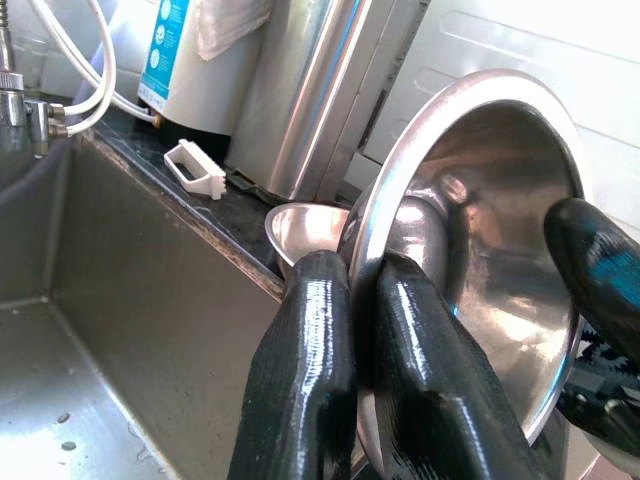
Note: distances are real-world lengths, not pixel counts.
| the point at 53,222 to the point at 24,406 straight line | 7.3 inches |
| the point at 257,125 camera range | 15.4 inches |
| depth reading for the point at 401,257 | 3.4 inches |
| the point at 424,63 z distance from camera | 23.0 inches |
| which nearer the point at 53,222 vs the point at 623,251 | the point at 623,251 |
